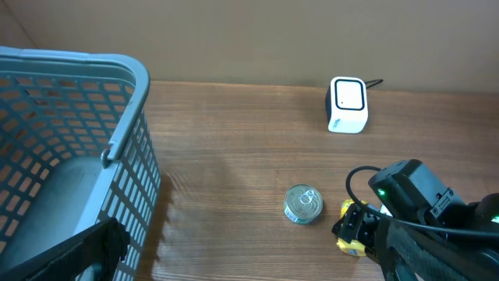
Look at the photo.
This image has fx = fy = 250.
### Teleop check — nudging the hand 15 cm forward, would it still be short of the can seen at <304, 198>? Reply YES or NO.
YES

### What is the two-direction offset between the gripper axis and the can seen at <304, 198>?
Move the gripper 11.0 cm right and 25.5 cm down.

